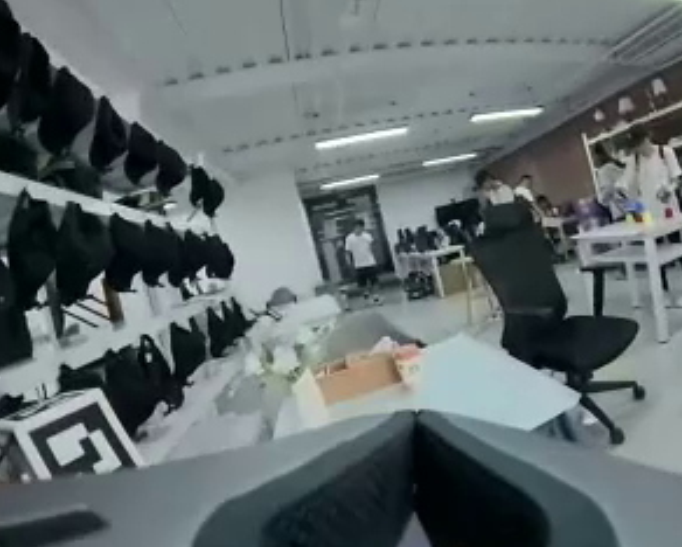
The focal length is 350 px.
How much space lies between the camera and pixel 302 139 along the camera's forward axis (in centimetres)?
501.4

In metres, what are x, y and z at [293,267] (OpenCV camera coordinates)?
(-0.793, -0.092, 5.919)

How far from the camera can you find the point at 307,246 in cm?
593.6

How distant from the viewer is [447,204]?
212.09 inches

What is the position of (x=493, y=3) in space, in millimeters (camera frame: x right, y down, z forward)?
(1240, -2361, 2360)

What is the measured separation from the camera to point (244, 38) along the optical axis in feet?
8.413

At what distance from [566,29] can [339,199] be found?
4012 millimetres

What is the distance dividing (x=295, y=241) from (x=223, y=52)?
3.481 meters

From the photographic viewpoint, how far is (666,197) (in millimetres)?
1880

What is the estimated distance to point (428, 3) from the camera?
2.362 meters

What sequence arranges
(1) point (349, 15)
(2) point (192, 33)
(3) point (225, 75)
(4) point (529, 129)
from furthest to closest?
1. (4) point (529, 129)
2. (3) point (225, 75)
3. (2) point (192, 33)
4. (1) point (349, 15)

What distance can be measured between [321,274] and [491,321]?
306.2 cm

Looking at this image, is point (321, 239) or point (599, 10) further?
point (321, 239)

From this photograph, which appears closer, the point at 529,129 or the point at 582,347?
the point at 582,347

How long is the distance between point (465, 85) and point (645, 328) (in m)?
3.643

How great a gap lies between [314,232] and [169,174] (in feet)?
13.765

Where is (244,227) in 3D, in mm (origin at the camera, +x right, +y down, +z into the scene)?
(-1606, -731, 5838)

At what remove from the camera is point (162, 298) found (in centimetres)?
250.2

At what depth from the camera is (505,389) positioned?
82.3 centimetres

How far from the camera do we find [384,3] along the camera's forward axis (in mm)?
2337

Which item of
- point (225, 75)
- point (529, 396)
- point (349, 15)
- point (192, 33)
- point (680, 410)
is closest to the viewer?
point (529, 396)

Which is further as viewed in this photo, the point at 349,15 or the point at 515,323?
the point at 349,15

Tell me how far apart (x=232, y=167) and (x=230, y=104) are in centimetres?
169.0
